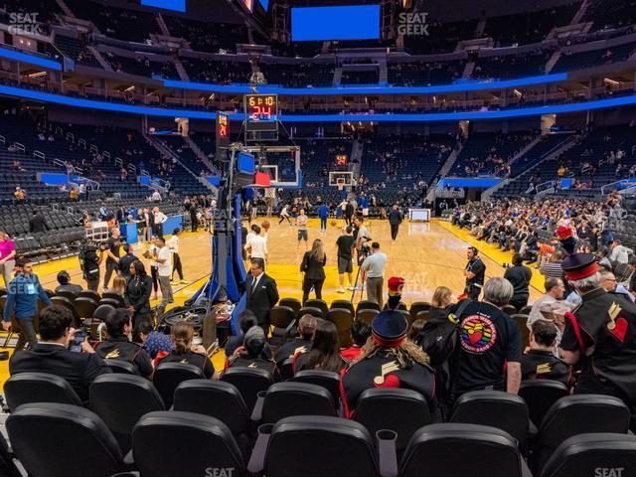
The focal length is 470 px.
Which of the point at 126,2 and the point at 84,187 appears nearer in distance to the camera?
the point at 84,187

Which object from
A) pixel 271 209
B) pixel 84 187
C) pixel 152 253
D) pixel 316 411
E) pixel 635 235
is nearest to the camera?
pixel 316 411

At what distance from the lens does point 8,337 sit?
24.1ft

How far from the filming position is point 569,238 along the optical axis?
142 inches

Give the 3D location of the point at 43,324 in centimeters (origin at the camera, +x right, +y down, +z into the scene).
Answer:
(-192, 60, 328)

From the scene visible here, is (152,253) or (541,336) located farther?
(152,253)

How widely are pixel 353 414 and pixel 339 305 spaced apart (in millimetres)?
4689

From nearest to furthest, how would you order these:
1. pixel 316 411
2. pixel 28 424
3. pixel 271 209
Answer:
pixel 28 424 → pixel 316 411 → pixel 271 209

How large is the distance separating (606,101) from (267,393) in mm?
37199

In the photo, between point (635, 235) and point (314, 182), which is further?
point (314, 182)

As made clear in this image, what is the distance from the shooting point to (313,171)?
135 feet

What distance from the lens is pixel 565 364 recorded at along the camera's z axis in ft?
12.4

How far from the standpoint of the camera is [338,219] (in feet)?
101

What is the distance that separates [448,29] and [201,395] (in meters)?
49.3

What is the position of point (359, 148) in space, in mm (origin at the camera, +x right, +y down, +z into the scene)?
(3841, -8376, 43625)

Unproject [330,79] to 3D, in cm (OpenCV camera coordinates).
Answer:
(115, -1480, 4347)

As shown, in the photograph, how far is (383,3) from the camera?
39.2 meters

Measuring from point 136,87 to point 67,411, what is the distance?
145 ft

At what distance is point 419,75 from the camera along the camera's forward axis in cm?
4272

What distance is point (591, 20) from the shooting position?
38344 millimetres

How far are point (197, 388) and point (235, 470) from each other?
2.36ft

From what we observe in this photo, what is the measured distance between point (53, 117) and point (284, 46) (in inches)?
868

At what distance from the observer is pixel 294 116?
1620 inches
